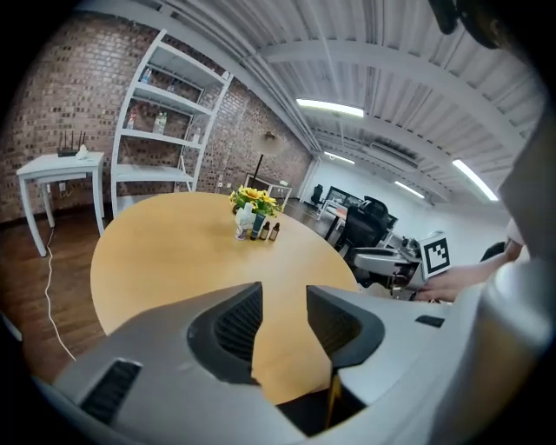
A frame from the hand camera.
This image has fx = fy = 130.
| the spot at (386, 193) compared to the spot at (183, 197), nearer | The spot at (183, 197). |
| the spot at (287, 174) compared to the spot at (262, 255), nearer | The spot at (262, 255). |
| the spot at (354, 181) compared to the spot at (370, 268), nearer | The spot at (370, 268). |
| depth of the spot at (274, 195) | 15.9 ft. |
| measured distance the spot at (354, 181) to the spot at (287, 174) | 9.1 ft. |
